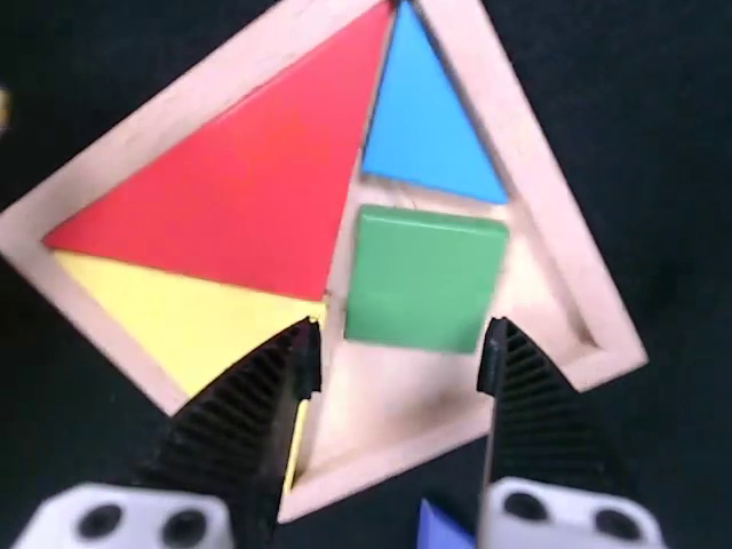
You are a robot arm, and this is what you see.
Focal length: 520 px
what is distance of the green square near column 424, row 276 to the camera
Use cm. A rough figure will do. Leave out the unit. 14
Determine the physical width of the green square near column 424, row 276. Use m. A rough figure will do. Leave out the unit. 0.04
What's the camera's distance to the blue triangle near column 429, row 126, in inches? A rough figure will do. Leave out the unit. 5
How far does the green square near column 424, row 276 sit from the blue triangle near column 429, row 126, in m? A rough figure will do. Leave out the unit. 0.04
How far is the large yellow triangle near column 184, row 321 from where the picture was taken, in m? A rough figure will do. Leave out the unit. 0.15
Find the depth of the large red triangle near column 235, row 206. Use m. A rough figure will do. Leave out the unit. 0.13
